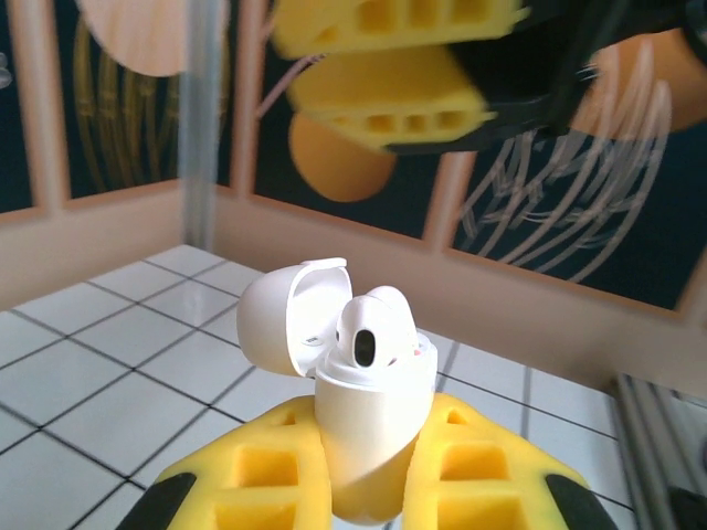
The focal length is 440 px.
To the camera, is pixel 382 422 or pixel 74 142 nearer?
pixel 382 422

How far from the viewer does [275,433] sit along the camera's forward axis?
74 mm

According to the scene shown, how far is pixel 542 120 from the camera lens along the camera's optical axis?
0.152 metres

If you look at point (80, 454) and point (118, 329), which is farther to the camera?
point (118, 329)

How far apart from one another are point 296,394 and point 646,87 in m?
0.540

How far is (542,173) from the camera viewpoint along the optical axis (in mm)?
583

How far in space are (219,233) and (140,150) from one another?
0.669 feet

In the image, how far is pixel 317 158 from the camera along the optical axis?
2.282 ft

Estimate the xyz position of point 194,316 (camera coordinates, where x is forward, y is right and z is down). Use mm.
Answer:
(574, -206, 64)

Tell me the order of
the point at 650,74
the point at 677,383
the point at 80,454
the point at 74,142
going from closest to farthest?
the point at 80,454
the point at 650,74
the point at 74,142
the point at 677,383

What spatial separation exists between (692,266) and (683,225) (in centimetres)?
5.5

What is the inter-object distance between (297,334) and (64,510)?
0.345 m

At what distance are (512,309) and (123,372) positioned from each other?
522 mm

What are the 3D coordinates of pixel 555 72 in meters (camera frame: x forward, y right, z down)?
(0.135, 0.064, -0.061)

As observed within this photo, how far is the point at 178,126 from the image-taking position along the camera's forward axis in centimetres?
71.7

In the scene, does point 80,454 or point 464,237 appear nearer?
point 80,454

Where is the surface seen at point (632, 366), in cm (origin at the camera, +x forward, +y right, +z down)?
(61.3, 39.8, 14.0)

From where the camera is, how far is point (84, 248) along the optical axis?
613 millimetres

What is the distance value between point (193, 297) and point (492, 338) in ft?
1.478

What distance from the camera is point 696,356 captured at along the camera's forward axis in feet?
1.900

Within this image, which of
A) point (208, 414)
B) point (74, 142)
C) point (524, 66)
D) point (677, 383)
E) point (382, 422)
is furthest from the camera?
point (677, 383)

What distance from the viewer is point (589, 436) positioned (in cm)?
48.5

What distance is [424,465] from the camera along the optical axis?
0.214 ft
